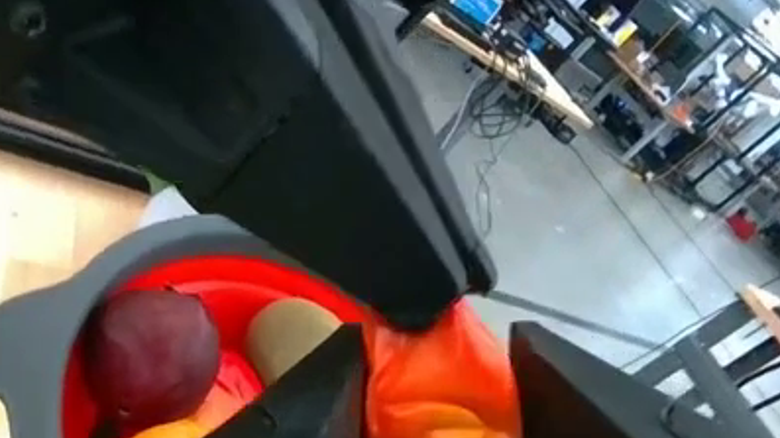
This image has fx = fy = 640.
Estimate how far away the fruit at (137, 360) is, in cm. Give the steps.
Real size: about 4.0 cm
Edge pixels: (87, 366), (218, 353)
Apparent size = sqrt((218 - 87)^2 + (366 - 353)^2) = 132 px
Depth = focal length * real size / apparent size = 640 * 4.0 / 132 = 19.4 cm
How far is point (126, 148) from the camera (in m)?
0.10
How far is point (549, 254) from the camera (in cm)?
372.1
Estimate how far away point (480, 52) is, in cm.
252.7
